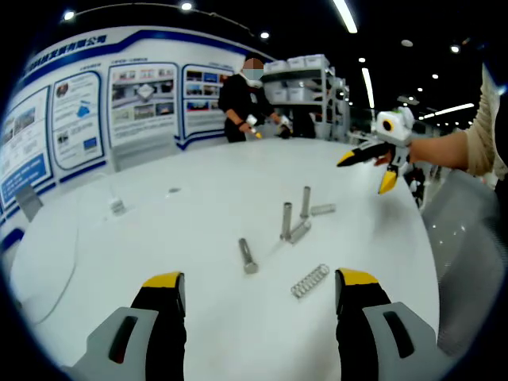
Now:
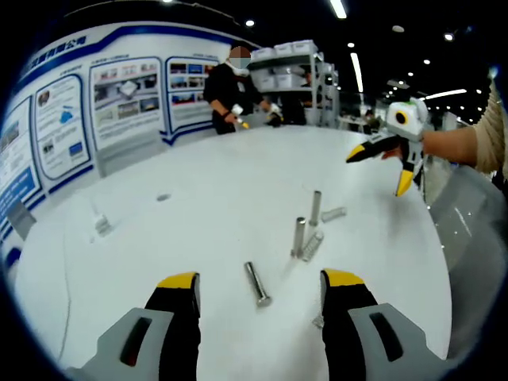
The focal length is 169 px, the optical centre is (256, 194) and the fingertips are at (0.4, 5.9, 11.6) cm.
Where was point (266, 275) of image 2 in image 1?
[255, 250]
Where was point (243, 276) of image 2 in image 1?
[235, 251]
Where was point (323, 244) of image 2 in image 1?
[310, 232]
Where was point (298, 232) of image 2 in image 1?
[286, 215]
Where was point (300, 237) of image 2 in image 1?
[287, 220]
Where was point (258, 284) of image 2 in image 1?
[247, 254]
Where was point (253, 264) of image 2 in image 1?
[245, 240]
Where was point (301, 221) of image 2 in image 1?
[287, 206]
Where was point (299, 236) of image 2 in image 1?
[286, 219]
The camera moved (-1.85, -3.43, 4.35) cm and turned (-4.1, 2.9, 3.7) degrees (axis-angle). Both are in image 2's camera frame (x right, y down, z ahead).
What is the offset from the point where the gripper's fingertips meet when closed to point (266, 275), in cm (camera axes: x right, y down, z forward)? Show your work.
In image 1: (255, 250)
Lens distortion: too large to triangulate
Depth ≈ 18.3 cm
Right of the camera ≈ 1.1 cm
Down from the camera ≈ 9.6 cm
From the fingertips = (right, down, depth) − fingertips = (1.1, 9.6, 18.3) − (0.4, 5.9, 11.6) = (0.7, 3.7, 6.7) cm
Would the fingertips close on that exact spot? no
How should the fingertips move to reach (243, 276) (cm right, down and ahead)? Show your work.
In image 1: (235, 251)
Lens distortion: too large to triangulate
Depth ≈ 18.3 cm
Right of the camera ≈ -1.6 cm
Down from the camera ≈ 9.8 cm
From the fingertips = (right, down, depth) − fingertips = (-1.6, 9.8, 18.3) − (0.4, 5.9, 11.6) = (-2.0, 3.9, 6.7) cm
Would the fingertips close on that exact spot? no
